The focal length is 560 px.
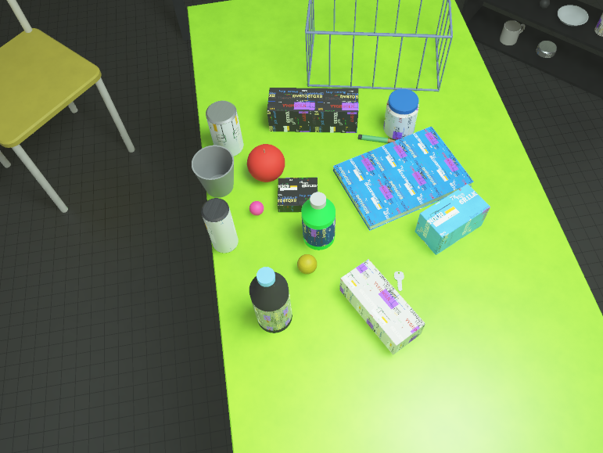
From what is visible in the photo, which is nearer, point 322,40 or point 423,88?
point 423,88

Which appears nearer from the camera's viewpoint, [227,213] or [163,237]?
[227,213]

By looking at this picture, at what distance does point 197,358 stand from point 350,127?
1.085 meters

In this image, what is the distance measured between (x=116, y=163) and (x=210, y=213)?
152.2 centimetres

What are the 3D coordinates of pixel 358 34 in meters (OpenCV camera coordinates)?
(0.124, -0.417, 1.217)

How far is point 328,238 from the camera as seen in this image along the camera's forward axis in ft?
3.655

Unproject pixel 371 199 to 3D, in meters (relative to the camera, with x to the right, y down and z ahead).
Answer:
(0.146, -0.058, 1.182)

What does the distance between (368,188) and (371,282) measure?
23.8 centimetres

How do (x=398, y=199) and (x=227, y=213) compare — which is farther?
(x=398, y=199)

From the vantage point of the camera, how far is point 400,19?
1.476 metres

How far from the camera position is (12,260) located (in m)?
2.192

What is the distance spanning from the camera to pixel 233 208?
3.953 feet

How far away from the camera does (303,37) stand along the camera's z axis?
1.456m

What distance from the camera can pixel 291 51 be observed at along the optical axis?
1434 millimetres

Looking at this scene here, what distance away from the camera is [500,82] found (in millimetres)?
2554

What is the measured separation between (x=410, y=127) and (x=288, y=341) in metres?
0.544

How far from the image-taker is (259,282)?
0.920m
